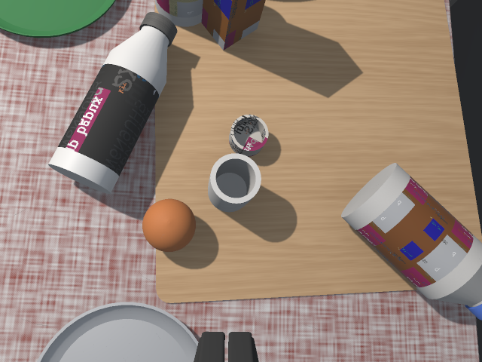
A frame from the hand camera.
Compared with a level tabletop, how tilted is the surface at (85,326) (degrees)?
About 24 deg

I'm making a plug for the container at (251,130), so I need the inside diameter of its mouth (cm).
About 3 cm

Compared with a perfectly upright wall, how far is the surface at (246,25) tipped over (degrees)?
About 0 deg

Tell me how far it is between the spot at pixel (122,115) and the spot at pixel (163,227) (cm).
About 9 cm

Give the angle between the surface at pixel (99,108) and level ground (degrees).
About 9 deg

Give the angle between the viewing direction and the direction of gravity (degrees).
About 14 deg

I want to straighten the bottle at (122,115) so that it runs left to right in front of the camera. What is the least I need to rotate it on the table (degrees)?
About 68 deg

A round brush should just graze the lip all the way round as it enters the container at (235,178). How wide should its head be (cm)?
About 3 cm

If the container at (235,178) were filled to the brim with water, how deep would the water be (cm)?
About 4 cm

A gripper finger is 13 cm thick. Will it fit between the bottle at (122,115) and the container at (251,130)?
No

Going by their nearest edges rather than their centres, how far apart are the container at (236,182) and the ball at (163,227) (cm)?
About 2 cm

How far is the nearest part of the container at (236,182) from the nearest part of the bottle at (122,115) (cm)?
About 7 cm

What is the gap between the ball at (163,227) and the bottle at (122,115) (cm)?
About 3 cm

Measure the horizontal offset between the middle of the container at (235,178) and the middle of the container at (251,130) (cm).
About 5 cm

